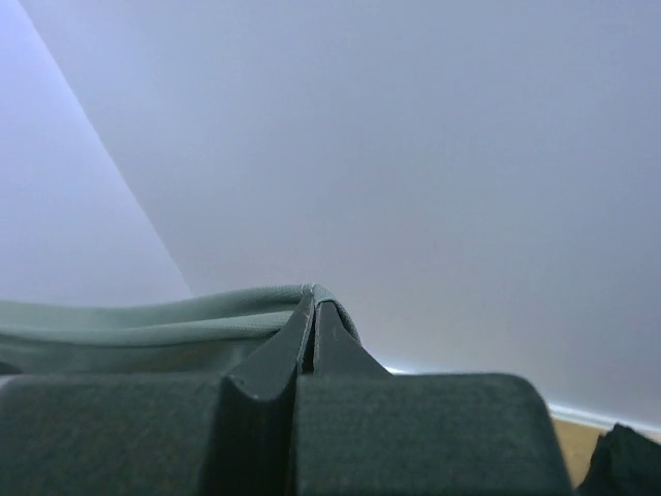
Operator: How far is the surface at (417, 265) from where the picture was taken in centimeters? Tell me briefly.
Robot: About 67.5cm.
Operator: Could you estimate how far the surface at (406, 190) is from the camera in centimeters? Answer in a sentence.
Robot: It's about 60.2cm away.
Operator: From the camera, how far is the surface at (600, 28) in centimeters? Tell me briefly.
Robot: Roughly 39.7cm.
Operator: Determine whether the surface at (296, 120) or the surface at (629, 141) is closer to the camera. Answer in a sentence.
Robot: The surface at (629, 141) is closer.
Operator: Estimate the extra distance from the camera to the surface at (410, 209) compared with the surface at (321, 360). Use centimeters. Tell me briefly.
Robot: by 53.2cm
